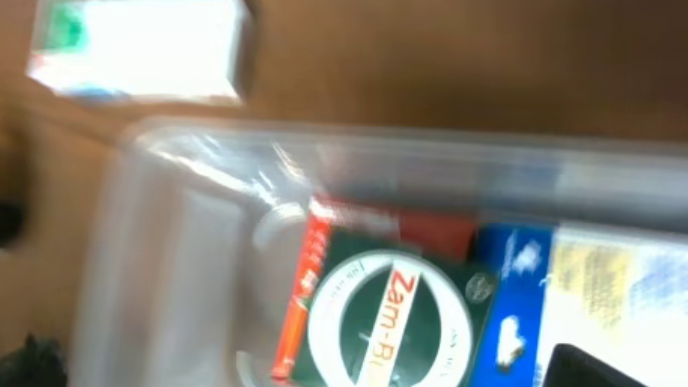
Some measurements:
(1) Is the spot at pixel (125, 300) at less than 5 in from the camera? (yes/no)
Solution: No.
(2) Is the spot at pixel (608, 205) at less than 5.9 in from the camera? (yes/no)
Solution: No.
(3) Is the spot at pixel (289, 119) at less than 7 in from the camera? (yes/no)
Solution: No.
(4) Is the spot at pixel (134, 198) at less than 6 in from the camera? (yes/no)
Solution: No.
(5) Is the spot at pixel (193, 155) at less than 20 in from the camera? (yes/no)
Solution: Yes.
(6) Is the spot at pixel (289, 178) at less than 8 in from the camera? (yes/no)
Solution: No.
